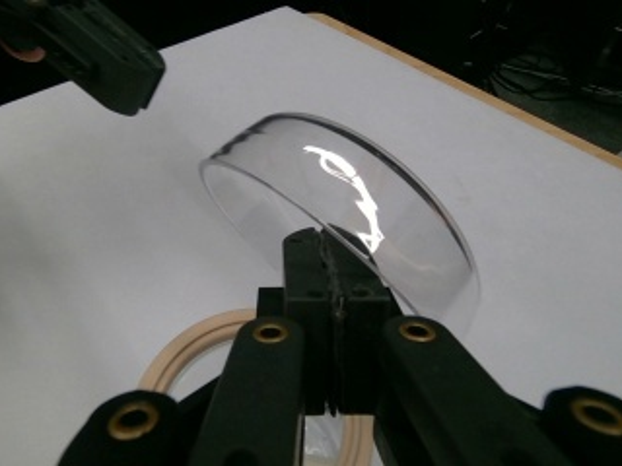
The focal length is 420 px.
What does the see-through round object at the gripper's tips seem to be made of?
Clear plastic or glass
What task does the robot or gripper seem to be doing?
Handling a clear round lid
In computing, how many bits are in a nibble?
Four
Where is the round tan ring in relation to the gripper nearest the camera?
The tan ring is underneath the gripper.
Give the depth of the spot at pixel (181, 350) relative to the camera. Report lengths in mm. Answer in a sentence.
The spot at pixel (181, 350) appears at a camera distance of 146 mm.
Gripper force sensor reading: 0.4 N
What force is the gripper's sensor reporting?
0.4 N
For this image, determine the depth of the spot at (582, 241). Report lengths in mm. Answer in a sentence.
The distance from the camera to the spot at (582, 241) is 306 mm.
